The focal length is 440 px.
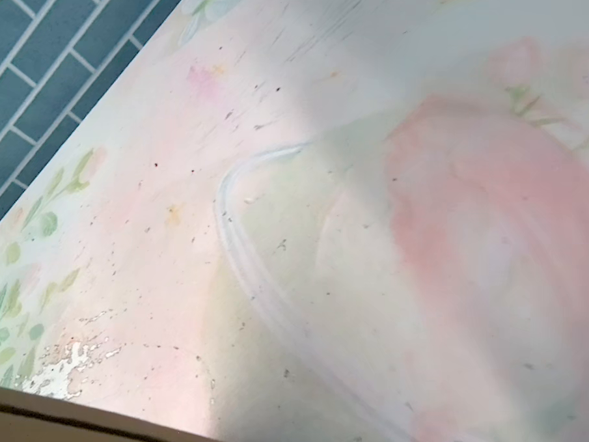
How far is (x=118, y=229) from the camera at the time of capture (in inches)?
14.72

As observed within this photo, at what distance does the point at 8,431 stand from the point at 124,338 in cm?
18.6

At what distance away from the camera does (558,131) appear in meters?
0.205

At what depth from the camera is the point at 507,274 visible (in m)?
0.184

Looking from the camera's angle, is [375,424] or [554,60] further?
[554,60]

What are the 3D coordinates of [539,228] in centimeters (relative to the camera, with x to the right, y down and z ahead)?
(9.6, 0.5, 18.7)

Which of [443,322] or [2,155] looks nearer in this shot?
[443,322]

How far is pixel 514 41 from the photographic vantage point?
24.1cm

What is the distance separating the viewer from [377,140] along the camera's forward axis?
257 millimetres

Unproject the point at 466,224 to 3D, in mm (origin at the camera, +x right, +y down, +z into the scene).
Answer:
(74, 3, 204)

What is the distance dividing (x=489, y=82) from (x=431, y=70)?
0.114ft

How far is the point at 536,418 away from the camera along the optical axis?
15.3cm

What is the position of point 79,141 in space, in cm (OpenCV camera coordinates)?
(-26.2, -8.8, 52.7)

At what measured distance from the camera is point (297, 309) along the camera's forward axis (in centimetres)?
22.8

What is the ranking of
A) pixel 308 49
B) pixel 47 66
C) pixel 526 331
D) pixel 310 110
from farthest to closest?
pixel 47 66
pixel 308 49
pixel 310 110
pixel 526 331

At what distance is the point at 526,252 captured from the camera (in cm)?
18.5

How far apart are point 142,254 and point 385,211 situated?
196mm

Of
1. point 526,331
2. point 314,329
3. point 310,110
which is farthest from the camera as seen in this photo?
point 310,110

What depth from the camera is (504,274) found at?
0.606ft

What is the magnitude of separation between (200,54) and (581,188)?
0.349 meters

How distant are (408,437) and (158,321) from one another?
180 mm

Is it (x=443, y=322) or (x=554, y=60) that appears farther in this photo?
(x=554, y=60)

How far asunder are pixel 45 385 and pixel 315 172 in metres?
0.267
